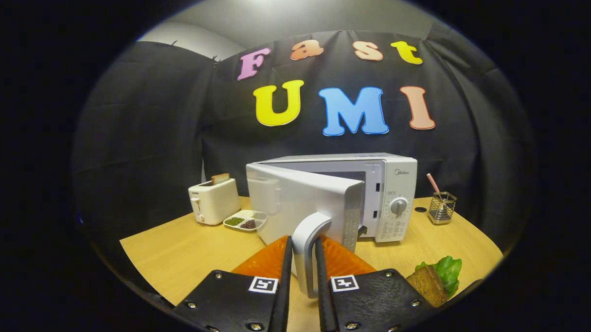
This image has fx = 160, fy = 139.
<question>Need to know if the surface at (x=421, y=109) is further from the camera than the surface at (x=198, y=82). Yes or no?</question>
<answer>no</answer>
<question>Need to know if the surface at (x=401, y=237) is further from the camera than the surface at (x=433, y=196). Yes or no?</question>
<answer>no</answer>
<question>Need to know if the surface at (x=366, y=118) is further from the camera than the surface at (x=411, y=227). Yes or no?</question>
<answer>yes</answer>
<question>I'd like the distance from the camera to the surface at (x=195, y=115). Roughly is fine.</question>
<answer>92 cm</answer>
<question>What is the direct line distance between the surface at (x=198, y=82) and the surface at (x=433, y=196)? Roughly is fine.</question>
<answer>156 cm</answer>
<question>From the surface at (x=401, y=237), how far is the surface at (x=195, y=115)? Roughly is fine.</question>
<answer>132 cm</answer>
